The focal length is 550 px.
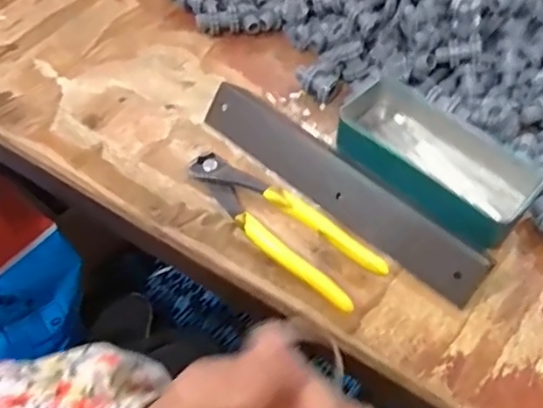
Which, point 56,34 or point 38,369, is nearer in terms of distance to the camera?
point 38,369

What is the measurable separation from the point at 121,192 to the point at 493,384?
0.291 metres

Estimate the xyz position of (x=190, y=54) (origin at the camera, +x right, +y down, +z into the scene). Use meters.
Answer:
(-0.073, -0.136, 0.510)

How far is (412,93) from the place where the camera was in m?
0.464

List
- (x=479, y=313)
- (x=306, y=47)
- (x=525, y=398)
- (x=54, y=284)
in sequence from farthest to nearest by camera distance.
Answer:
(x=54, y=284) > (x=306, y=47) > (x=479, y=313) > (x=525, y=398)

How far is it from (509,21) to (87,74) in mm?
374

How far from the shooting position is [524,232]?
39.4cm

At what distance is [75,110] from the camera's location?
1.542 ft

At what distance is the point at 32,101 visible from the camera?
0.475m

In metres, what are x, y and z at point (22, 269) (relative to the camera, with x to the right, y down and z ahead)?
(-0.334, 0.088, 0.775)

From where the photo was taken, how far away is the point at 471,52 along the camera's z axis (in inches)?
17.91

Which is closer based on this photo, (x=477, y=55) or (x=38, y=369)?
(x=38, y=369)

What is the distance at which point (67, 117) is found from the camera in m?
0.465

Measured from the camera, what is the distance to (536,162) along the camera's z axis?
0.410 metres

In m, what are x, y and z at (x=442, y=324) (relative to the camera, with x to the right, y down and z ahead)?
(0.114, 0.080, 0.353)

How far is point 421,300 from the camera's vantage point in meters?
0.364

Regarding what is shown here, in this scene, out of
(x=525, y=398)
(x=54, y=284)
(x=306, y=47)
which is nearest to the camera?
(x=525, y=398)

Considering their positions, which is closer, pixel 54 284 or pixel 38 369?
pixel 38 369

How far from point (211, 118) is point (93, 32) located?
164mm

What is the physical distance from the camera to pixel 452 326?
1.154ft

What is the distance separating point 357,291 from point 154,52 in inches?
11.59

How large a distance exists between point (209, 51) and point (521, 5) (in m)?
0.285

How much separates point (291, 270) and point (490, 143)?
0.623 ft
